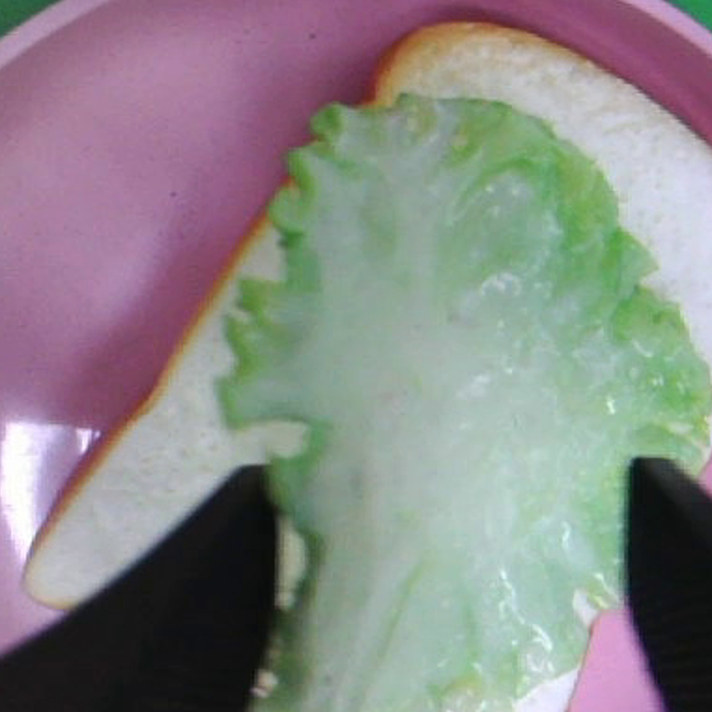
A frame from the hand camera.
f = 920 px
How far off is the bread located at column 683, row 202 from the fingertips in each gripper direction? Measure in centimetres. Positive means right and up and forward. 4.6, 2.4, 7.0
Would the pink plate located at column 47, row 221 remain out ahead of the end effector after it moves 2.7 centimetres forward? Yes.
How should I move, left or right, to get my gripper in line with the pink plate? left
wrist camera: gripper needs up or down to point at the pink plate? up
